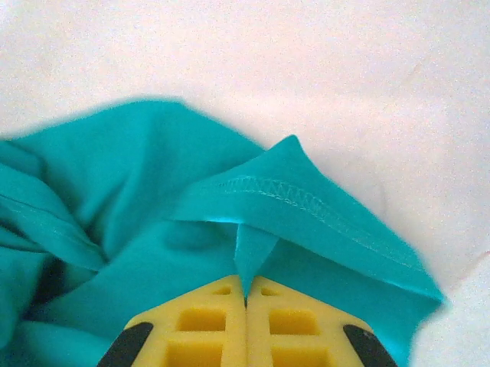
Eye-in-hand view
| forward distance from fingertips along the approach axis to the fabric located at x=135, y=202 | 0.072 metres. |
| the fabric side relative to gripper (left/right) | Left. |
